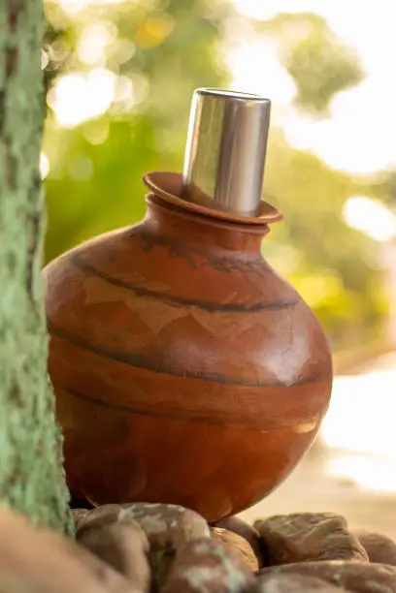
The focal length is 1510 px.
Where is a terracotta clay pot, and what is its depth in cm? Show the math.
Location: (181, 359)
Opposite edges: (152, 173), (211, 519)
Span in pixels = √((211 - 152)² + (519 - 173)²) = 351 px
Physical span ≈ 31.6 cm
Depth = focal length · physical span / span in pixels = 1510 · 31.6 / 351 = 135.9 cm
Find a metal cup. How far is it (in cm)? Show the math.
Location: (226, 150)
Opposite edges: (225, 210), (228, 91)
Span in pixels = √((228 - 225)² + (210 - 91)²) = 119 px
Physical span ≈ 11.0 cm
Depth = focal length · physical span / span in pixels = 1510 · 11.0 / 119 = 139.6 cm
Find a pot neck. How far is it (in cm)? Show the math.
Location: (201, 228)
Opposite edges: (146, 214), (260, 242)
Span in pixels = √((260 - 146)² + (242 - 214)²) = 117 px
Physical span ≈ 10.9 cm
Depth = focal length · physical span / span in pixels = 1510 · 10.9 / 117 = 140.7 cm
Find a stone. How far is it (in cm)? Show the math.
Location: (309, 538)
Opposite edges: (258, 532), (362, 546)
Span in pixels = √((362 - 258)² + (546 - 532)²) = 105 px
Physical span ≈ 9.7 cm
Depth = focal length · physical span / span in pixels = 1510 · 9.7 / 105 = 139.5 cm
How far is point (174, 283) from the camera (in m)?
1.36
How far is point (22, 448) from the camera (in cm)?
115.1
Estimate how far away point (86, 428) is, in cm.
135.8
